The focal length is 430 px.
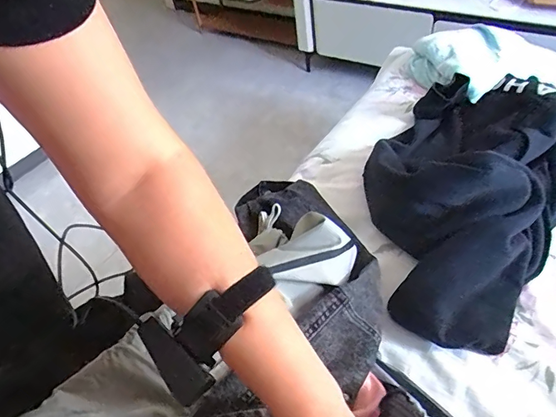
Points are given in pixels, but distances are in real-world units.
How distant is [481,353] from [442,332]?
2.37 inches

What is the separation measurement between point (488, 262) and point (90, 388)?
1.685 ft

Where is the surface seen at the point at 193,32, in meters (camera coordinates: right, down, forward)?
(-0.467, -0.984, 2.462)

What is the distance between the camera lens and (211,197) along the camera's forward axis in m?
0.34

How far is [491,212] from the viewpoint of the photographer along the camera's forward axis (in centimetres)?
60.8

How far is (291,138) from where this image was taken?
81.65 inches

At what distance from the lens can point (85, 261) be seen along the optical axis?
2.324 ft

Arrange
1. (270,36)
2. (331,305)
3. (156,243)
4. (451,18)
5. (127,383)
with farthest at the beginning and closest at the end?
(270,36)
(451,18)
(331,305)
(127,383)
(156,243)

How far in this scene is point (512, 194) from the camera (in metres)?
0.61

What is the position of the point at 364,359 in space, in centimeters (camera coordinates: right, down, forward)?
(9.6, 16.6, 46.7)

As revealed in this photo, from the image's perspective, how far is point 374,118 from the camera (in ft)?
3.17

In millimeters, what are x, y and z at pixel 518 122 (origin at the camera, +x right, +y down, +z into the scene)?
(434, -154, 761)

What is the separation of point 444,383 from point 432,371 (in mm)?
21

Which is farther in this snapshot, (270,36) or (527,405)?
(270,36)

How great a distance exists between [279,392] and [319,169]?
626mm

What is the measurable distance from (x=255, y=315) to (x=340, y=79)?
1.69 metres

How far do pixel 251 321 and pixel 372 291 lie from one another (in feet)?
0.82

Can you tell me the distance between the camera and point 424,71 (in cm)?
103.4

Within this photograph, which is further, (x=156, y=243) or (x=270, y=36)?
(x=270, y=36)

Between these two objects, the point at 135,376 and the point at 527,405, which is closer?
the point at 135,376

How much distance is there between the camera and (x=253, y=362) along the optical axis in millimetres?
318

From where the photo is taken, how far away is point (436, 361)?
0.59 m

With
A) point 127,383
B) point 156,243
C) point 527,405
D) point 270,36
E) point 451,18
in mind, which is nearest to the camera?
point 156,243
